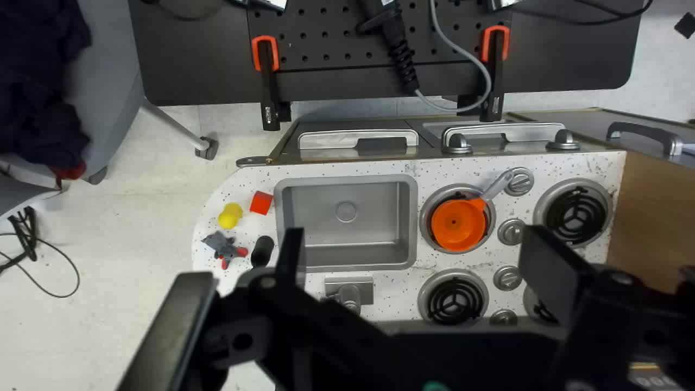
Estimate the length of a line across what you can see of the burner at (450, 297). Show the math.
True size ≈ 12.9 cm
Opposite edges: (418, 297), (487, 297)
Size in pixels = 487 − 418 = 69 px
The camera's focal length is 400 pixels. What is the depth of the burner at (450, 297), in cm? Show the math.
Depth = focal length × true size ÷ size in pixels = 400 × 12.9 ÷ 69 = 74.8 cm
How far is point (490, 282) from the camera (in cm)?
75.0
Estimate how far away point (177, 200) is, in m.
1.33
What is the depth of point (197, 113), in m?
1.23
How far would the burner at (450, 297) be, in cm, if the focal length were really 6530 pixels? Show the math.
Depth = focal length × true size ÷ size in pixels = 6530 × 12.9 ÷ 69 = 1220.8 cm
